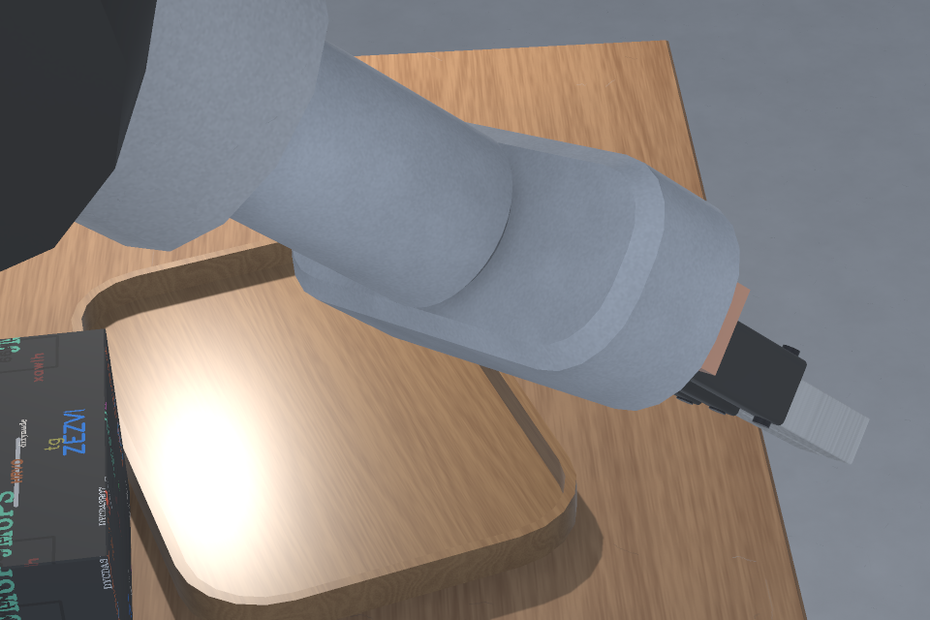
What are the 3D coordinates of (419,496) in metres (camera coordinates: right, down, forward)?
(-0.021, 0.089, 1.135)

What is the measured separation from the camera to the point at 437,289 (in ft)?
1.694

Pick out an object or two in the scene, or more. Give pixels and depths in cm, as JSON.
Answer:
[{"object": "tray", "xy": [315, 446], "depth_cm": 116.9}]

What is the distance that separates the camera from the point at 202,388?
1.210 meters

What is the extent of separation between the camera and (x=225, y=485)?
1.146 meters

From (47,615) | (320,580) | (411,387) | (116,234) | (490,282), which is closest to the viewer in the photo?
(116,234)

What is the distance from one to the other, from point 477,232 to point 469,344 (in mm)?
26

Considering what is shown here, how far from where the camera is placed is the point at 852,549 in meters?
2.012

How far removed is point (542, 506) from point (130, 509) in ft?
0.645

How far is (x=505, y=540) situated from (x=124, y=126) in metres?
0.689

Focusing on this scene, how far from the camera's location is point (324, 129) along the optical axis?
1.576 ft

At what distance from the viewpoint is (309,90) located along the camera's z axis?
45.9cm

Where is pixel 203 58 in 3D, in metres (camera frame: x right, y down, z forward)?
(-0.048, -0.047, 0.443)

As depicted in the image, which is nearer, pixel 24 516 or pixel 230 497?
pixel 24 516

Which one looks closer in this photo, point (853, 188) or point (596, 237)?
point (596, 237)

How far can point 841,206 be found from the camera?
2.441 m

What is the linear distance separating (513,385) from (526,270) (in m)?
0.670

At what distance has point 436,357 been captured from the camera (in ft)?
4.018
